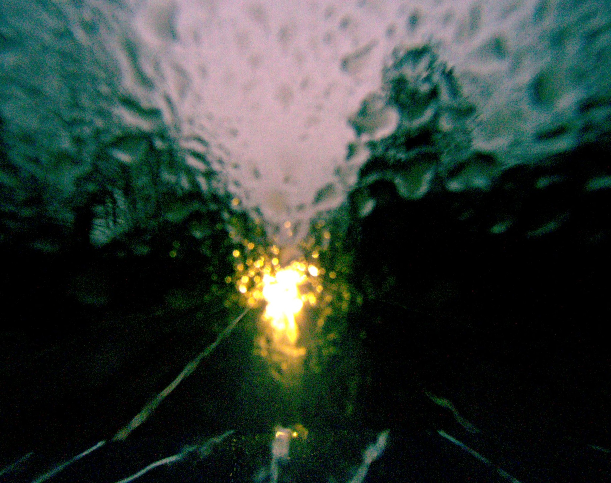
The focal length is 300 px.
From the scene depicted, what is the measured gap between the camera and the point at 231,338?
753 cm

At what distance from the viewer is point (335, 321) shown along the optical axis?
955cm

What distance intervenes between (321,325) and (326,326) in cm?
19

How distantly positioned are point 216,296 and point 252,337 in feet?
47.6

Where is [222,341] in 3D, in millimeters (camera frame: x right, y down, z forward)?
(-2035, 2445, 7194)

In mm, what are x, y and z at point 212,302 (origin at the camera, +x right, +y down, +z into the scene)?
(-5279, 3472, 16801)

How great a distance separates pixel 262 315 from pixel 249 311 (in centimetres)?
148

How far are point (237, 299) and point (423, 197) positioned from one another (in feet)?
95.5

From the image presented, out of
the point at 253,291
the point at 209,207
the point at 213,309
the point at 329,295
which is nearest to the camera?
the point at 213,309

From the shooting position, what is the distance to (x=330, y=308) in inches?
499

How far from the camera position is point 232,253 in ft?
164

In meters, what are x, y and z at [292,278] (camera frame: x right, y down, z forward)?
(-1.50, 4.23, 34.71)

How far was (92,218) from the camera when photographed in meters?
13.9

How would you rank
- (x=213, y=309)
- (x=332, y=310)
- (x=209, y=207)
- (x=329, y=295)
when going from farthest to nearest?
(x=209, y=207), (x=329, y=295), (x=213, y=309), (x=332, y=310)

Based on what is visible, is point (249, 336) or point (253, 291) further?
point (253, 291)

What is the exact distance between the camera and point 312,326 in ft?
28.8

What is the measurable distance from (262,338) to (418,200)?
32.1 meters

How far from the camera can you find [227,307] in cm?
1441

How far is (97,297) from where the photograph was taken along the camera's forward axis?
13851 millimetres

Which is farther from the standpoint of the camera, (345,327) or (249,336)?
(345,327)

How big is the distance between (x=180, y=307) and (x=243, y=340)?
9.13m

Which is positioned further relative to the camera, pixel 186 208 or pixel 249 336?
pixel 186 208

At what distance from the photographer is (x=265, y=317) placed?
1096 centimetres
